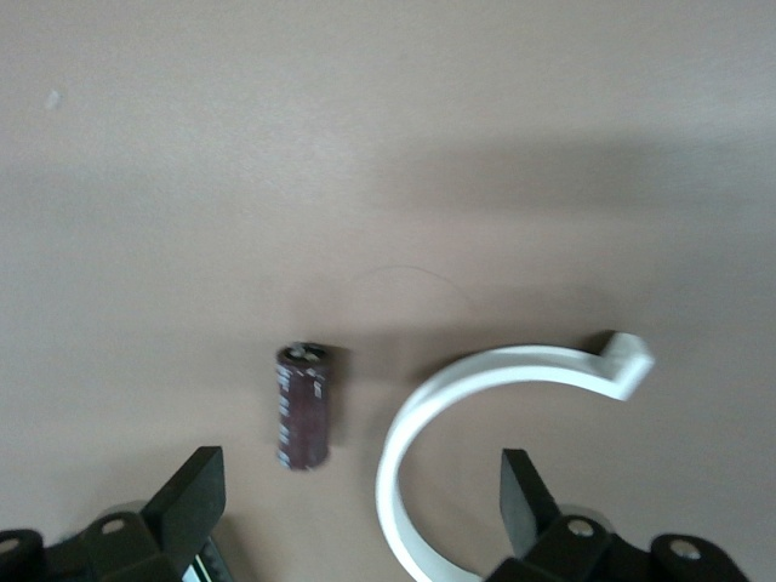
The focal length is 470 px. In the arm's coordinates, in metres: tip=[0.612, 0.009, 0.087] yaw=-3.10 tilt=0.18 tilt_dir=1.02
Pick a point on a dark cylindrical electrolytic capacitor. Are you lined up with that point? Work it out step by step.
Dark cylindrical electrolytic capacitor: at (303, 363)
Spot straight below the gripper: (390, 369)
Offset right in the image ≈ -0.042 m
Offset up in the image ≈ 0.011 m
Image right, in the arm's axes = (cos(yaw), sin(yaw)) = (cos(-3.10), sin(-3.10)) = (-0.999, -0.042)
Image up, in the arm's axes = (-sin(yaw), cos(yaw)) = (0.042, -0.999)
Move = offset right × image right + offset up × image up = -0.042 × (-0.999, -0.042) + 0.011 × (0.042, -0.999) = (0.042, -0.009) m
Target = tip + move = (0.612, 0.009) + (0.042, -0.009) = (0.654, 0.000) m
Distance to move = √(0.042² + (-0.009)²) = 0.043 m
Lined up (within 0.02 m)? 0.043 ≥ 0.02, so no
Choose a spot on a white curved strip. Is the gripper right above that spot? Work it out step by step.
White curved strip: at (612, 375)
Spot straight below the gripper: (390, 369)
Offset right in the image ≈ 0.108 m
Offset up in the image ≈ 0.007 m
Image right, in the arm's axes = (cos(yaw), sin(yaw)) = (cos(-3.10), sin(-3.10)) = (-0.999, -0.042)
Image up, in the arm's axes = (-sin(yaw), cos(yaw)) = (0.042, -0.999)
Move = offset right × image right + offset up × image up = 0.108 × (-0.999, -0.042) + 0.007 × (0.042, -0.999) = (-0.108, -0.012) m
Target = tip + move = (0.612, 0.009) + (-0.108, -0.012) = (0.504, -0.003) m
Distance to move = √((-0.108)² + (-0.012)²) = 0.109 m
Lined up (within 0.02 m)? 0.109 ≥ 0.02, so no
